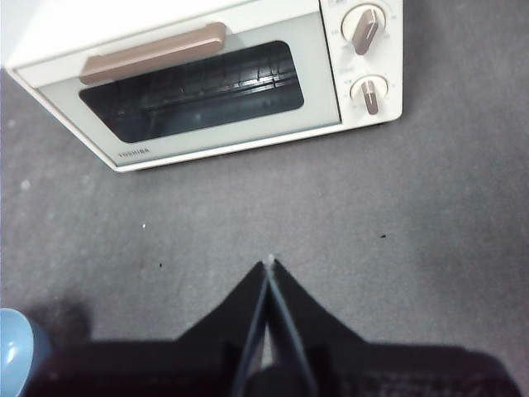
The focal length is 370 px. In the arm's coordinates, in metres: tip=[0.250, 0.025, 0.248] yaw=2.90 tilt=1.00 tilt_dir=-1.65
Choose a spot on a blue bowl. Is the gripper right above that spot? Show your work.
Blue bowl: pixel (25, 342)
Spot straight below the gripper: (336, 380)
Gap right in the picture ≈ -0.332 m
Gap up in the picture ≈ 0.047 m
Picture right, in the arm's axes = (cos(yaw), sin(yaw)) = (cos(2.90), sin(2.90)) = (-0.971, 0.239)
Picture up, in the arm's axes = (-sin(yaw), cos(yaw)) = (-0.239, -0.971)
Move = gap right × picture right + gap up × picture up = -0.332 × (-0.971, 0.239) + 0.047 × (-0.239, -0.971) = (0.311, -0.125) m
New position = tip + move = (0.250, 0.025) + (0.311, -0.125) = (0.561, -0.100) m
Distance to move = √(0.311² + (-0.125)²) = 0.335 m
Lined up (within 0.02 m)? 0.335 ≥ 0.02, so no
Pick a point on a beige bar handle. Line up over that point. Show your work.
Beige bar handle: pixel (162, 53)
Spot straight below the gripper: (336, 380)
Gap right in the picture ≈ -0.099 m
Gap up in the picture ≈ 0.214 m
Picture right, in the arm's axes = (cos(yaw), sin(yaw)) = (cos(2.90), sin(2.90)) = (-0.971, 0.239)
Picture up, in the arm's axes = (-sin(yaw), cos(yaw)) = (-0.239, -0.971)
Move = gap right × picture right + gap up × picture up = -0.099 × (-0.971, 0.239) + 0.214 × (-0.239, -0.971) = (0.045, -0.231) m
New position = tip + move = (0.250, 0.025) + (0.045, -0.231) = (0.295, -0.206) m
Distance to move = √(0.045² + (-0.231)²) = 0.235 m
Lined up already (within 0.02 m)? 0.235 ≥ 0.02, so no
